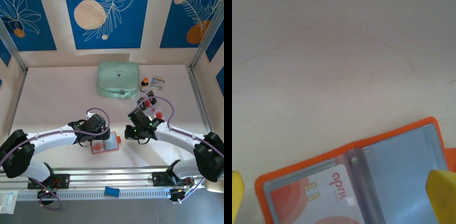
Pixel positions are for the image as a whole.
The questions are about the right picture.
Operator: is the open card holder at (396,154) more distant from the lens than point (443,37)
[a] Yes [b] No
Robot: b
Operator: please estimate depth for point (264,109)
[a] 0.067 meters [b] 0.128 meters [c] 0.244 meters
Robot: b
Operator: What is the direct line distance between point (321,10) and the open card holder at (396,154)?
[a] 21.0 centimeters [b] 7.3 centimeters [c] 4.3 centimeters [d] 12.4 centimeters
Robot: d
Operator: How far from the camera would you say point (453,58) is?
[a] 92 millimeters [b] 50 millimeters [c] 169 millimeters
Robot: c
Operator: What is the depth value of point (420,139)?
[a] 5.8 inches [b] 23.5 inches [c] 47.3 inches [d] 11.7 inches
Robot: a
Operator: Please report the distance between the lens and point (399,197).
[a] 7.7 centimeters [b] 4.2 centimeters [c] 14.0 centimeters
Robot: c
